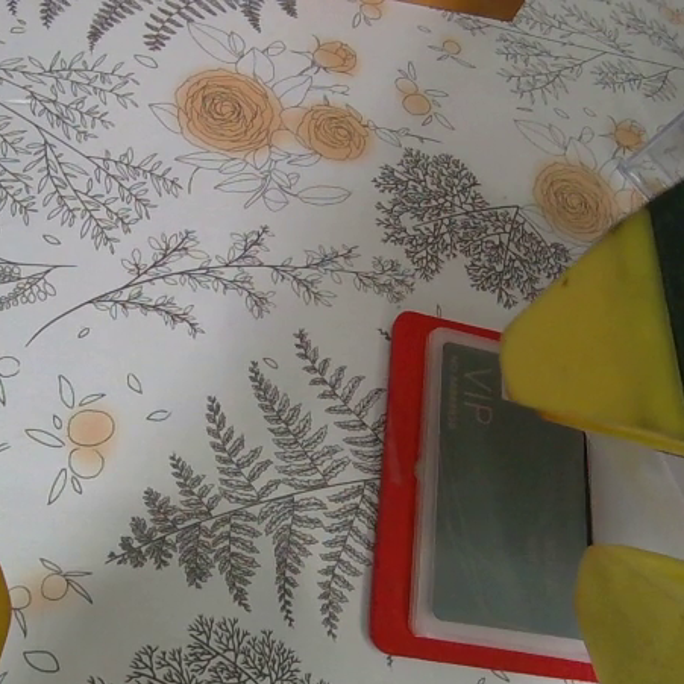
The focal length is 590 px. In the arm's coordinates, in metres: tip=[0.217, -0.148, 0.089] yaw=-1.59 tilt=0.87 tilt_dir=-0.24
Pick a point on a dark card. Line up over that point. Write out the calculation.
Dark card: at (510, 508)
Going straight down, the gripper lands at: (219, 592)
Offset right in the picture ≈ 0.087 m
Offset up in the picture ≈ 0.023 m
Picture right, in the arm's axes = (cos(yaw), sin(yaw)) = (cos(-1.59), sin(-1.59)) = (-0.019, -1.000)
Picture up, in the arm's axes = (-sin(yaw), cos(yaw)) = (1.000, -0.019)
Move = offset right × picture right + offset up × picture up = 0.087 × (-0.019, -1.000) + 0.023 × (1.000, -0.019) = (0.021, -0.087) m
Target = tip + move = (0.217, -0.148) + (0.021, -0.087) = (0.238, -0.235) m
Distance to move = √(0.021² + (-0.087)²) = 0.089 m
Lined up before the move (within 0.02 m)? 0.089 ≥ 0.02, so no
